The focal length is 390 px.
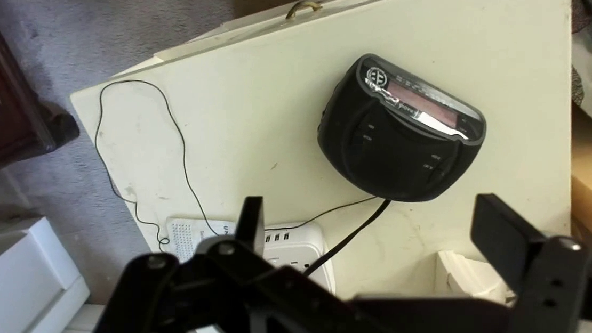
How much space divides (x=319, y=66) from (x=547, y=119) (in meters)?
0.220

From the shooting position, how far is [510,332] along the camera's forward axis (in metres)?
0.074

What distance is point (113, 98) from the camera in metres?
0.384

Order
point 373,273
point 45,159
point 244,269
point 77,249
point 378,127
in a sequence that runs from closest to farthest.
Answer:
point 244,269
point 378,127
point 373,273
point 45,159
point 77,249

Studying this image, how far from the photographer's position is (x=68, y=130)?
111.6cm

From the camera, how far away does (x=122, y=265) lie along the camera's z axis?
1.402 metres

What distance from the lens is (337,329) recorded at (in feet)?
0.250

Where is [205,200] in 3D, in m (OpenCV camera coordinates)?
(-0.099, 0.037, 0.431)

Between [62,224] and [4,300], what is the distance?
269 mm

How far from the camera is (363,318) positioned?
0.078 metres

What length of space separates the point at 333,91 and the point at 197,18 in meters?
0.730

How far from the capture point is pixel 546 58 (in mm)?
341

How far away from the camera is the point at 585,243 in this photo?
438mm

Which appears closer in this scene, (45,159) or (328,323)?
(328,323)

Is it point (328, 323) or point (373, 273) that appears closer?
point (328, 323)

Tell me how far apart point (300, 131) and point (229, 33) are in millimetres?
233

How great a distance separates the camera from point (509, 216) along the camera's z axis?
13.4cm

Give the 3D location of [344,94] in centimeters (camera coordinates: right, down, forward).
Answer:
(4.1, -6.1, 32.8)

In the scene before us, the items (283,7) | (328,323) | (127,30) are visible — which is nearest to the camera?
(328,323)

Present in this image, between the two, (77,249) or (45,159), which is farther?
(77,249)

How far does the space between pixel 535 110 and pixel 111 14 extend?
0.985m

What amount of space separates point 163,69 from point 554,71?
13.98 inches

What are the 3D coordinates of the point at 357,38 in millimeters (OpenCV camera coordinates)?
(53, -112, 341)
